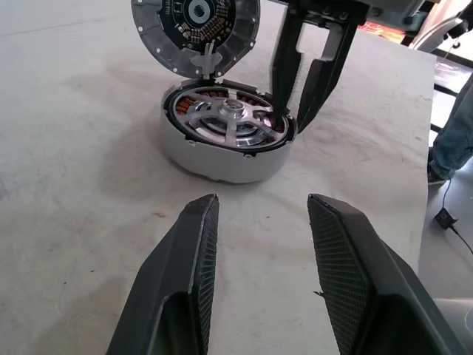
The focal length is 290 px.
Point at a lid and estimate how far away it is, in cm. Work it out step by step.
Pixel: (197, 38)
Edge pixels: (142, 39), (254, 39)
Size in pixels = 254 − 142 = 112 px
True size ≈ 7.6 cm
Depth = focal length × true size ÷ size in pixels = 290 × 7.6 ÷ 112 = 19.7 cm
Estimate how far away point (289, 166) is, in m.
0.232
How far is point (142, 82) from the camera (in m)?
0.281
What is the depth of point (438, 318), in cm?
5.9
